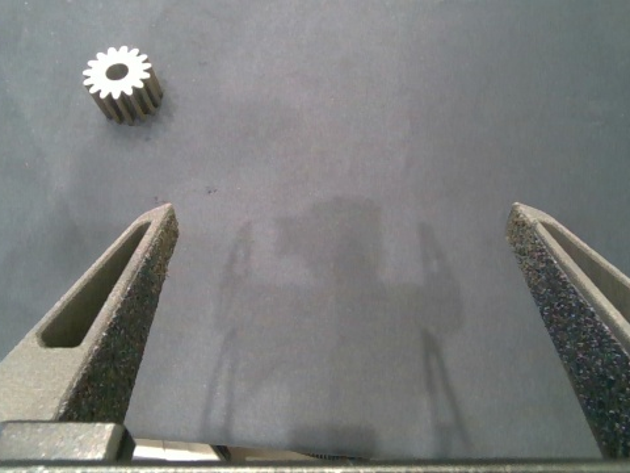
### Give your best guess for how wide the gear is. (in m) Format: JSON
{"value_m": 0.041}

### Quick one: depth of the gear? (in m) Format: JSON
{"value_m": 0.259}

